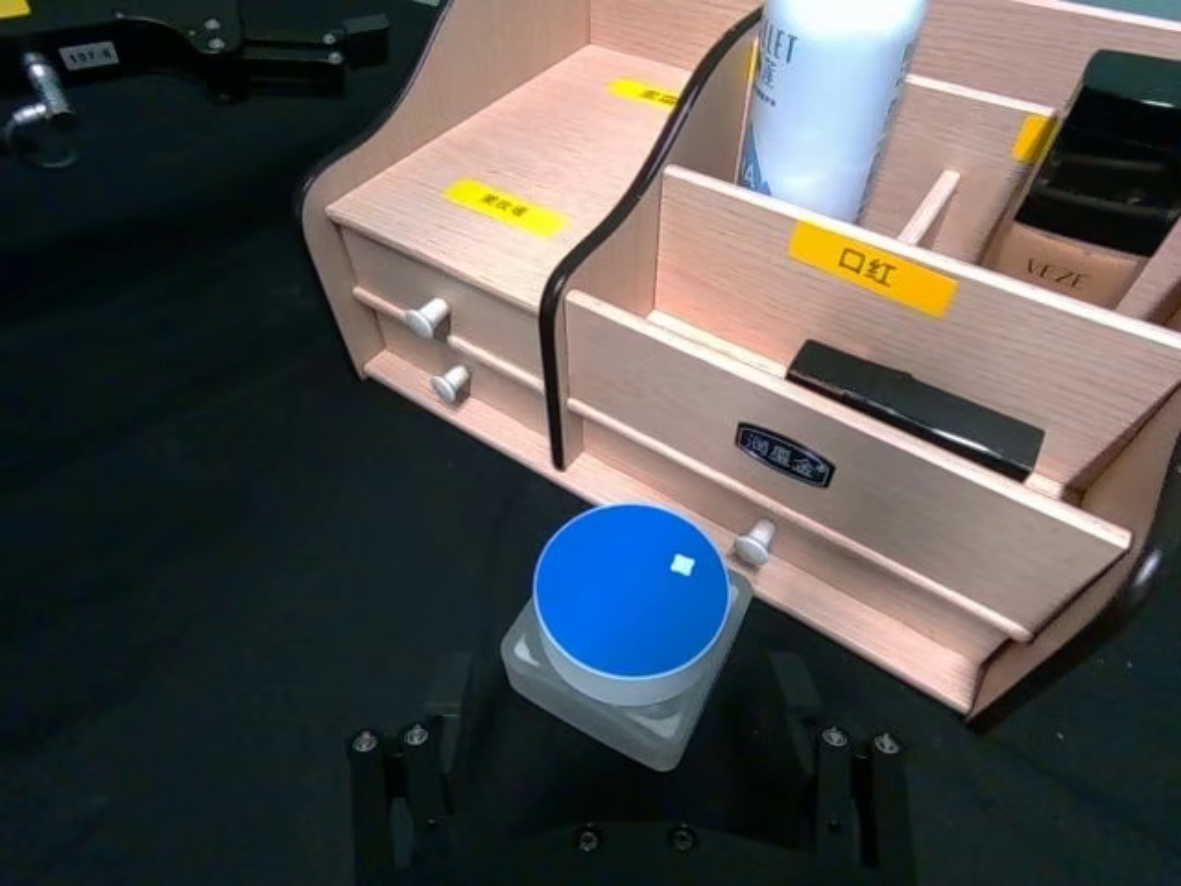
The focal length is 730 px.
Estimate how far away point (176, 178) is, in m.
0.442
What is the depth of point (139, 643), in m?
0.249
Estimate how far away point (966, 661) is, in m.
0.230
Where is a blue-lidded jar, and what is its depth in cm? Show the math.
Position in the image: (628, 598)
Edge pixels: (531, 582), (720, 666)
Size in pixels = √((720 − 531)² + (666 − 582)²) = 207 px
Real size ≈ 5.7 cm
Depth = focal length × real size ÷ size in pixels = 730 × 5.7 ÷ 207 = 20.1 cm
